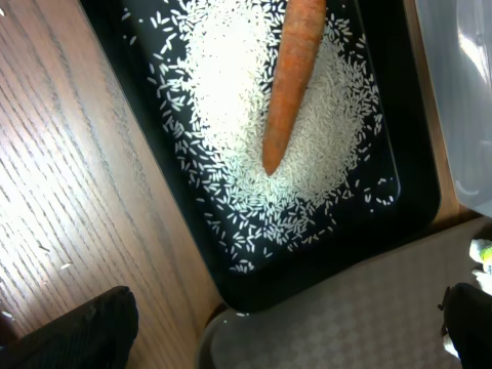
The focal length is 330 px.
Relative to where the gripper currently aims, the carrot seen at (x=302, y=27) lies 9 millimeters to the right and 70 millimeters up.
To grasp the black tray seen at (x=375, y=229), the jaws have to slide right.
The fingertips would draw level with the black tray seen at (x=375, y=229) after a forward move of 177 millimeters.
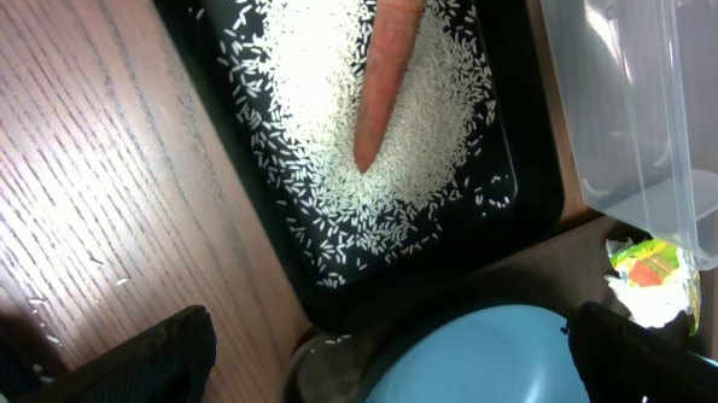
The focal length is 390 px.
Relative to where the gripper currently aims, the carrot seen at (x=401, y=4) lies 7 millimeters to the right and 68 millimeters up.
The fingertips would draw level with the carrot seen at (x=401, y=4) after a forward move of 166 millimeters.
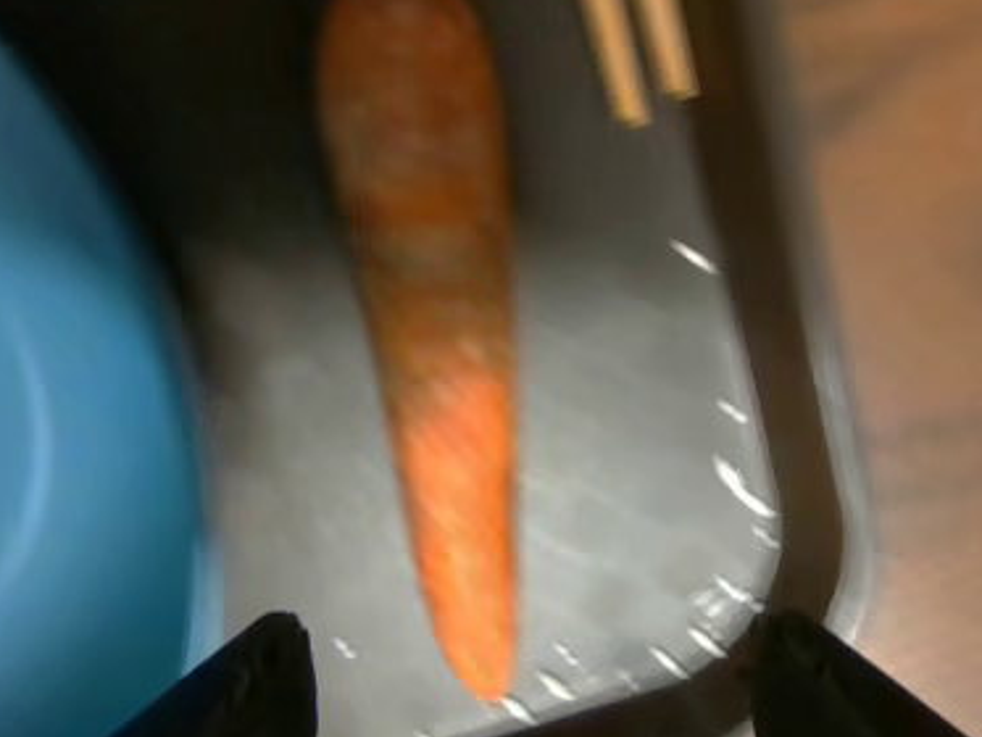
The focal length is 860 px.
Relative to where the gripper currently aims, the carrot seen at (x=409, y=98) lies 18 millimeters to the left and 49 millimeters up.
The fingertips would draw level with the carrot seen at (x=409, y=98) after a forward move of 69 millimeters.
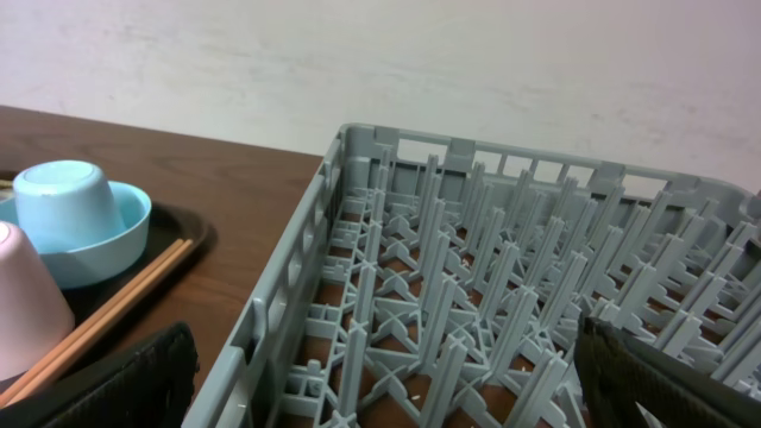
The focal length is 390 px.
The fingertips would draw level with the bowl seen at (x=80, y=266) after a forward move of 178 millimeters.
